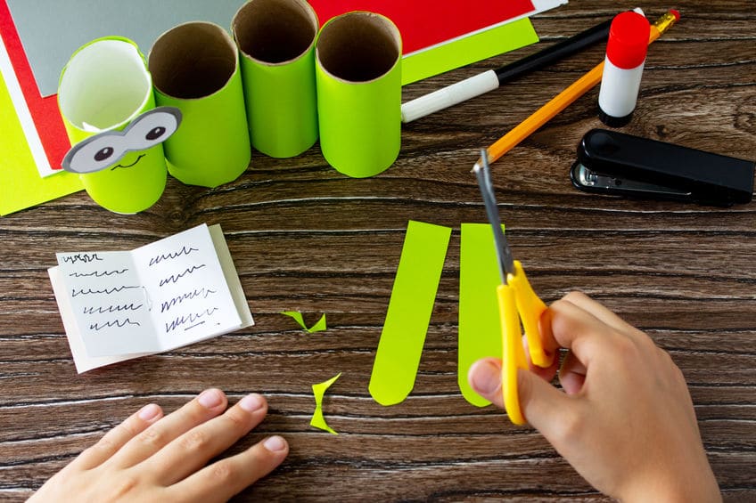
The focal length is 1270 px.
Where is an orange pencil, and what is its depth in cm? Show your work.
Pixel: (564, 99)
Edges: (477, 165), (678, 13)
Size in pixels = √((678 − 477)² + (165 − 13)²) = 252 px
Physical size ≈ 14.0 cm
Depth = focal length × physical size / size in pixels = 1270 × 14.0 / 252 = 70.6 cm
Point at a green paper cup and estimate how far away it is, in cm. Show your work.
Pixel: (111, 107)
Edges: (94, 41), (133, 212)
Size in pixels = √((133 − 94)² + (212 − 41)²) = 175 px
Physical size ≈ 9.2 cm
Depth = focal length × physical size / size in pixels = 1270 × 9.2 / 175 = 66.8 cm
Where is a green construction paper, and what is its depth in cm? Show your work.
Pixel: (408, 312)
Edges: (385, 404), (431, 224)
Size in pixels = √((431 − 385)² + (404 − 224)²) = 186 px
Physical size ≈ 9.6 cm
Depth = focal length × physical size / size in pixels = 1270 × 9.6 / 186 = 65.5 cm
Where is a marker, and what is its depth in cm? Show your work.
Pixel: (501, 75)
Edges: (403, 116), (642, 12)
Size in pixels = √((642 − 403)² + (116 − 12)²) = 261 px
Physical size ≈ 14.7 cm
Depth = focal length × physical size / size in pixels = 1270 × 14.7 / 261 = 71.5 cm
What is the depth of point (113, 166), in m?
0.648
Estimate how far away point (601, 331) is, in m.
0.588
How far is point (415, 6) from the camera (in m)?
0.750
